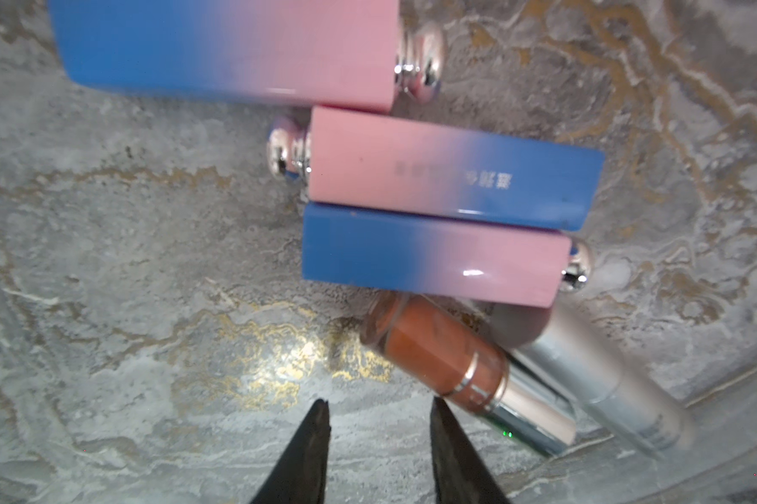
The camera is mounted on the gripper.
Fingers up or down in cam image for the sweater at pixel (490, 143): not in frame
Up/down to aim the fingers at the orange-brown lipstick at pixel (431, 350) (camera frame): up
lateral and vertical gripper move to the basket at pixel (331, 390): no basket in view
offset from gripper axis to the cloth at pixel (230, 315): not in view
